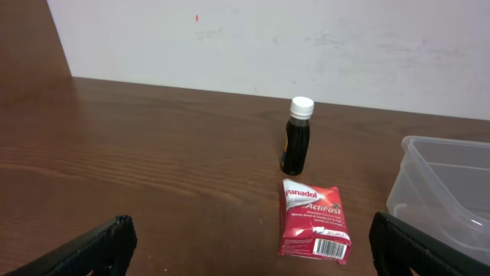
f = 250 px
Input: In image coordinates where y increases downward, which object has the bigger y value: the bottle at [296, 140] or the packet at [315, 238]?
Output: The packet.
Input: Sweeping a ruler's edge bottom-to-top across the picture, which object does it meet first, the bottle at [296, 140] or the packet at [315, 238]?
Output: The packet.
